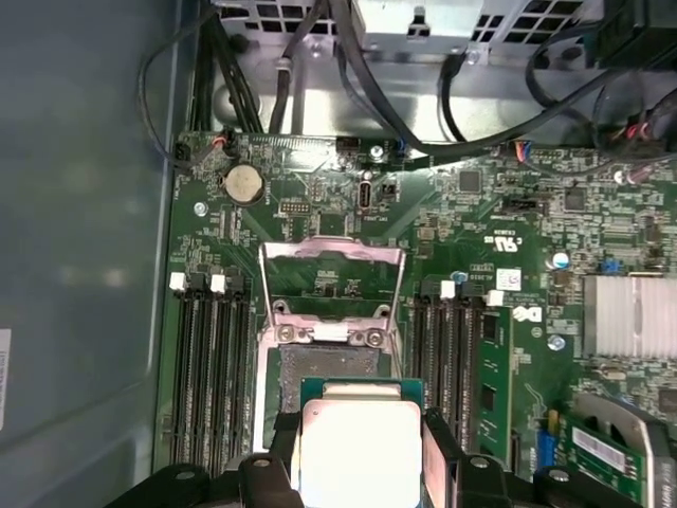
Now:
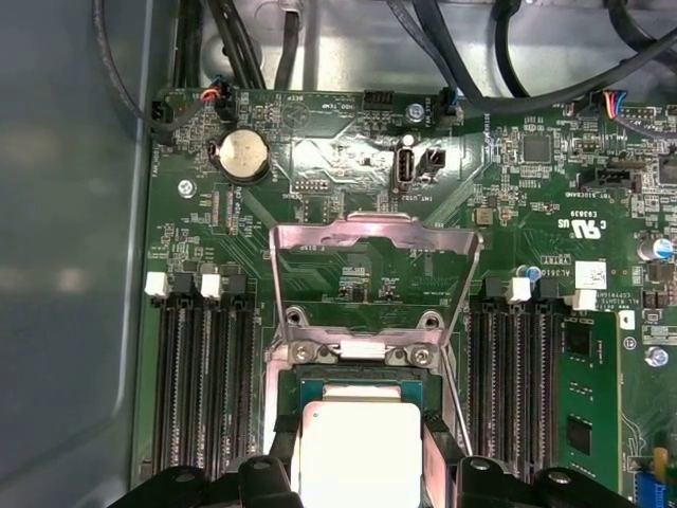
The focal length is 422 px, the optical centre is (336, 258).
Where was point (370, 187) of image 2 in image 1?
[340, 210]
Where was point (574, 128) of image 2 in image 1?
[499, 165]
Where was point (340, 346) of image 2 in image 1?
[313, 330]
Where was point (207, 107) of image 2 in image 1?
[217, 149]
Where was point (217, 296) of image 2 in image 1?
[222, 291]
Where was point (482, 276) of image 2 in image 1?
[423, 279]
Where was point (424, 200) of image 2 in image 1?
[381, 220]
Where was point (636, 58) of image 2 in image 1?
[542, 115]
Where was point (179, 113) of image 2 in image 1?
[195, 151]
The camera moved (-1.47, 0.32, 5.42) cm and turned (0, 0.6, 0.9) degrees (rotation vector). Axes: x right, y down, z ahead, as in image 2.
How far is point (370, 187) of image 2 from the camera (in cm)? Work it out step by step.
Same point in image 1: (340, 210)
Lens distortion: small
Corrected for the turn = (340, 210) rotated by (0, -0.6, -0.9) degrees = (335, 210)
Parallax in x = 335 - 370 = -35 px
Pixels from centre = 335 - 336 = -1 px
Depth = (focal length · move right - pixels from centre · move ahead) / parallax = (422 · (-1.47) - (-1) · 5.42) / (-35) = (-620.34 - (-5.42)) / (-35) = -614.92 / (-35) = 17.6 cm
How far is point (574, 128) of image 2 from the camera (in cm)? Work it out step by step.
Same point in image 1: (499, 165)
Lens distortion: small
Corrected for the turn = (499, 165) rotated by (0, -0.6, -0.9) degrees = (492, 163)
Parallax in x = 492 - 574 = -82 px
Pixels from centre = 492 - 336 = 156 px
Depth = (focal length · move right - pixels from centre · move ahead) / parallax = (422 · (-1.47) - 156 · 5.42) / (-82) = (-620.34 - 845.52) / (-82) = -1465.86 / (-82) = 17.9 cm
